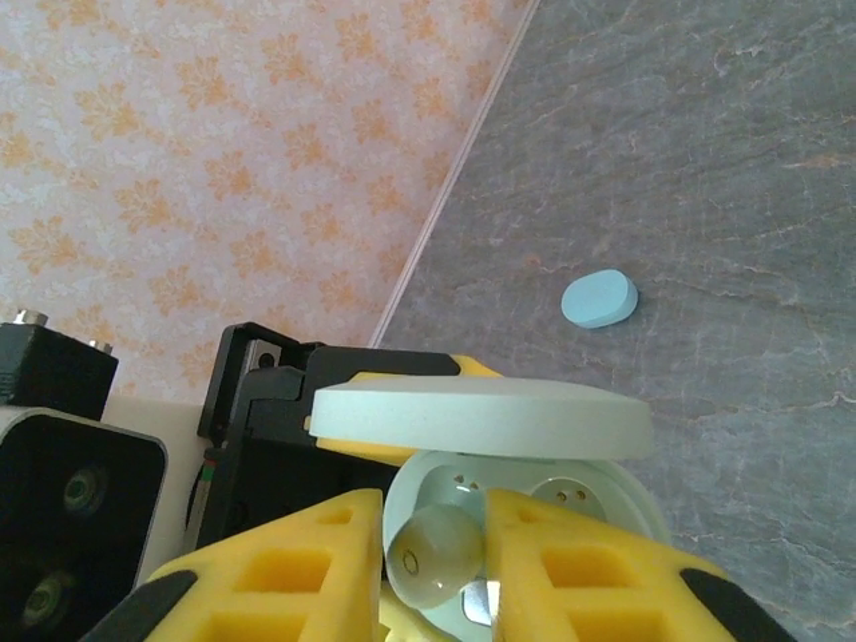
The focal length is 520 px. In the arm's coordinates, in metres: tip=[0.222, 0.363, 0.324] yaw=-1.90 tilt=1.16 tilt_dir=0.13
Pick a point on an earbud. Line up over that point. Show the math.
Earbud: pixel (435, 555)
Going straight down, the gripper lands at: (435, 513)
Error right in the picture ≈ 0.003 m
Error up in the picture ≈ -0.008 m
Picture right, in the arm's axes = (cos(yaw), sin(yaw)) = (cos(-1.90), sin(-1.90)) = (-0.323, -0.946)
Picture up, in the arm's axes = (-sin(yaw), cos(yaw)) = (0.946, -0.323)
Move = error right × picture right + error up × picture up = 0.003 × (-0.323, -0.946) + (-0.008) × (0.946, -0.323) = (-0.009, 0.000) m
New position = tip + move = (0.222, 0.363) + (-0.009, 0.000) = (0.213, 0.363) m
Distance to move = √((-0.009)² + 0.000²) = 0.009 m
Lined up to begin with (within 0.02 m)? 0.009 < 0.02, so yes
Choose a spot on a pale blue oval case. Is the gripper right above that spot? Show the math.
Pale blue oval case: pixel (598, 300)
Going straight down, the gripper lands at: (435, 513)
Error right in the picture ≈ -0.091 m (as if seen from straight overhead; perspective puts the point's pixel right of the landing spot)
Error up in the picture ≈ 0.199 m
Picture right, in the arm's axes = (cos(yaw), sin(yaw)) = (cos(-1.90), sin(-1.90)) = (-0.323, -0.946)
Picture up, in the arm's axes = (-sin(yaw), cos(yaw)) = (0.946, -0.323)
Move = error right × picture right + error up × picture up = -0.091 × (-0.323, -0.946) + 0.199 × (0.946, -0.323) = (0.218, 0.022) m
New position = tip + move = (0.222, 0.363) + (0.218, 0.022) = (0.440, 0.385) m
Distance to move = √(0.218² + 0.022²) = 0.219 m
Lined up (within 0.02 m)? 0.219 ≥ 0.02, so no
